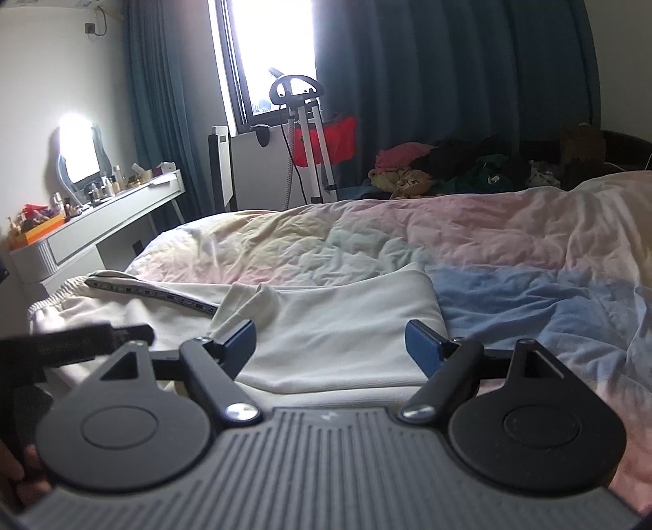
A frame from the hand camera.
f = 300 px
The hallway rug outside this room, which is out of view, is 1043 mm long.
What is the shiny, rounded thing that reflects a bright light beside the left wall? It is a mirror on the dressing table.
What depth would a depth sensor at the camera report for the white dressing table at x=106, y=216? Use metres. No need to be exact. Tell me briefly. Close to 1.2 m.
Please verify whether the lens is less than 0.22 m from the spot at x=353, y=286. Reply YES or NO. NO.
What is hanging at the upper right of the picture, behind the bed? It is a dark blue-grey curtain.
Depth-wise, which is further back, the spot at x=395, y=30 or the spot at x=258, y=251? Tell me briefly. The spot at x=395, y=30, by depth.
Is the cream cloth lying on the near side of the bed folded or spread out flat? Folded
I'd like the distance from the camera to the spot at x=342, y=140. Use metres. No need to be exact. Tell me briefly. About 1.3 m.
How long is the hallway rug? The hallway rug is 1043 mm long.
